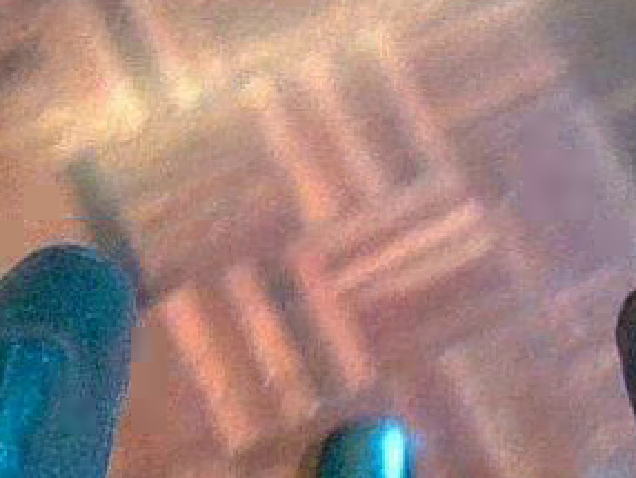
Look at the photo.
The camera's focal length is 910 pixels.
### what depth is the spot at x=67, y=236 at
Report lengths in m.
0.690

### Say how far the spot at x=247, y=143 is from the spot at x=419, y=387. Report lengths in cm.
23.3

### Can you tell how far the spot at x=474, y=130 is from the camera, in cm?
71.8

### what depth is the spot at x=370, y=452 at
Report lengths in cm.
64.1

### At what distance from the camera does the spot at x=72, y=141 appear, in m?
0.701

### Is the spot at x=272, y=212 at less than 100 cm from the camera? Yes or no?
Yes

